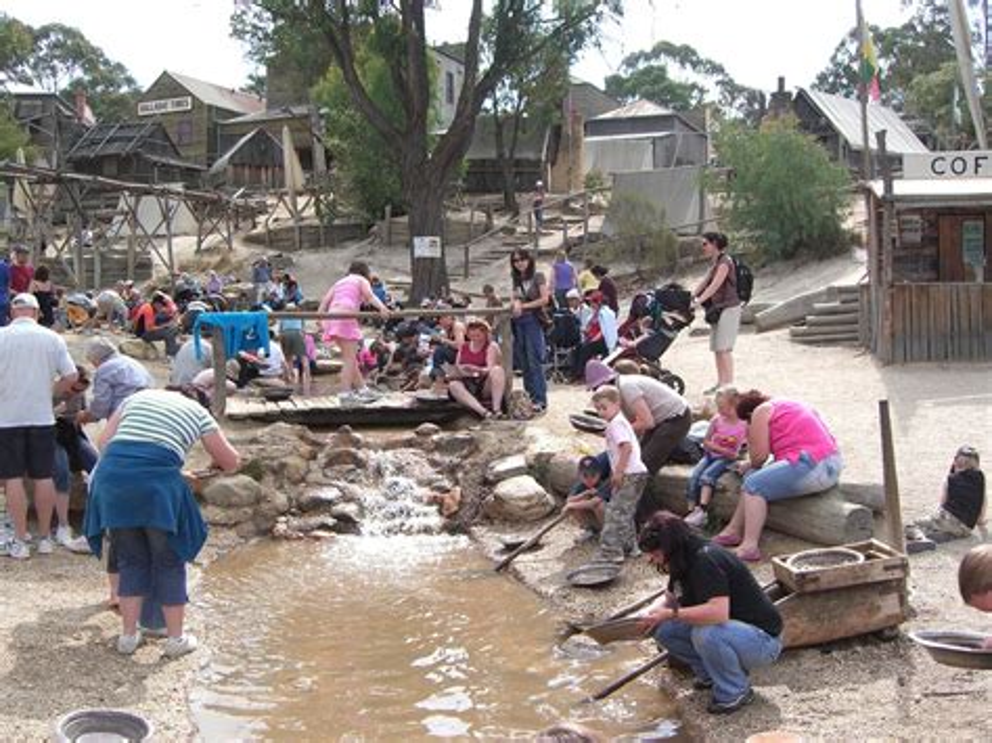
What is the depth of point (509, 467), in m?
10.00
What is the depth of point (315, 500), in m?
9.93
